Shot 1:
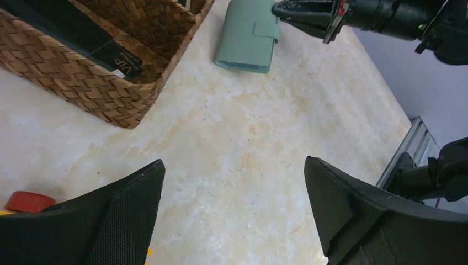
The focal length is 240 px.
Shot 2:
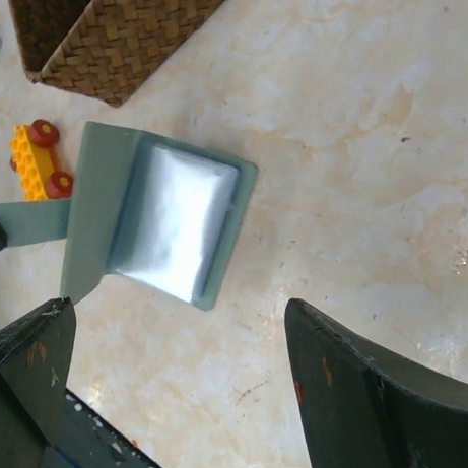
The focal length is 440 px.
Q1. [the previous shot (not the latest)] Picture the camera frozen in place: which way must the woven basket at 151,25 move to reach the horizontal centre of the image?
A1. right

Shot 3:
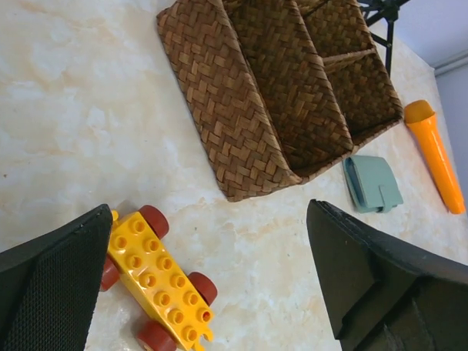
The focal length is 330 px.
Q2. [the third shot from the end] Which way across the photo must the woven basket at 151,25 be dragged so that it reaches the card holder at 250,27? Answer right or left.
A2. right

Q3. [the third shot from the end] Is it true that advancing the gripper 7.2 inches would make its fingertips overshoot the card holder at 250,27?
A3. no

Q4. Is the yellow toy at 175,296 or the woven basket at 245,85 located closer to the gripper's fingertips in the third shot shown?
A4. yellow toy

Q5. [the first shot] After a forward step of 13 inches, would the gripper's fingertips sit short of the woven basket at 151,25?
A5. no

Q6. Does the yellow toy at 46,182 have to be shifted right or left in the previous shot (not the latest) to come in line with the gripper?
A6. right

